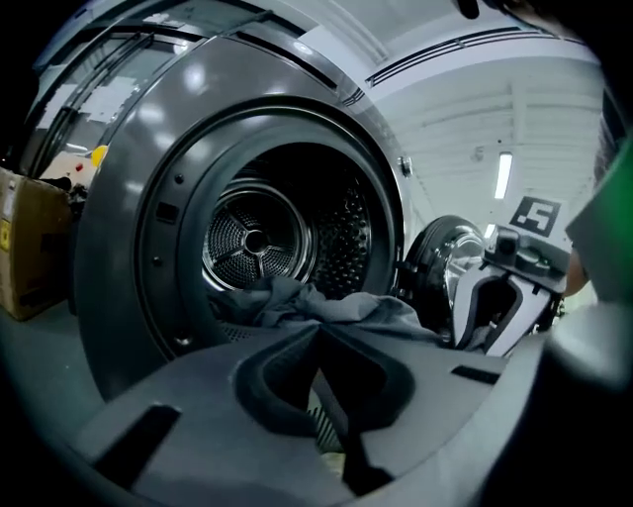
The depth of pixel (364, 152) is 24.1 cm.
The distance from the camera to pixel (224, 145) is 10.9 cm.
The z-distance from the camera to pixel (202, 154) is 9.8 cm.
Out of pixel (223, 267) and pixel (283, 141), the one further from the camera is pixel (223, 267).
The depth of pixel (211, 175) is 10.7 cm.
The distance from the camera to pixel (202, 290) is 11.6 cm.
